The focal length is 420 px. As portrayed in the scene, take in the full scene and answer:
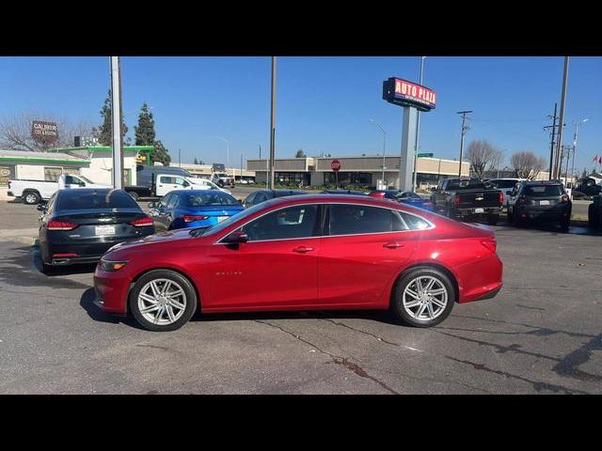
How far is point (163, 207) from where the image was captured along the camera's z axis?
10250 millimetres

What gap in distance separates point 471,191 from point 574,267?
7.61 metres

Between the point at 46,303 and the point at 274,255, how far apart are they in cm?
347

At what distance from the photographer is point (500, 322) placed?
5000 millimetres

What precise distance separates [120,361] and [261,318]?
1669 mm

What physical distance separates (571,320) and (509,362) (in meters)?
1.76

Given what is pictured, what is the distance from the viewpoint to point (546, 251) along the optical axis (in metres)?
10.2

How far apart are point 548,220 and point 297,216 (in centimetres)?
1317

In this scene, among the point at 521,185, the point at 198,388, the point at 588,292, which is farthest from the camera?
the point at 521,185

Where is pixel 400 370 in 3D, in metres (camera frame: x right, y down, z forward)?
(0.88, 1.29, 3.73)

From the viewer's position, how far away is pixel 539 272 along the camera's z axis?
7.79m

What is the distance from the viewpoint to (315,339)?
4434 millimetres

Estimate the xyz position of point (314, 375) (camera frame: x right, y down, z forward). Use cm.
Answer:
(12, 130, 363)

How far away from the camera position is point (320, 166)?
76250mm

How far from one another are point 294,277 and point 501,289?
3.69 m

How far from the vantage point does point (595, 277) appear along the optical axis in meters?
7.39

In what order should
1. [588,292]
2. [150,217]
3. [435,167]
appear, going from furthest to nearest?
[435,167] → [150,217] → [588,292]

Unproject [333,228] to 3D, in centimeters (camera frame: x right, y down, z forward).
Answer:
(37, 4, 480)

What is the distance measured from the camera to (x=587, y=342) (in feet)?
14.4

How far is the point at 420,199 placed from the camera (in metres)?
17.3

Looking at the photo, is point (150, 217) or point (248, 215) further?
point (150, 217)

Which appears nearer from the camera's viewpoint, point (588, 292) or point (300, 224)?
point (300, 224)

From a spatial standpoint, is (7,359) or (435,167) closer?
(7,359)
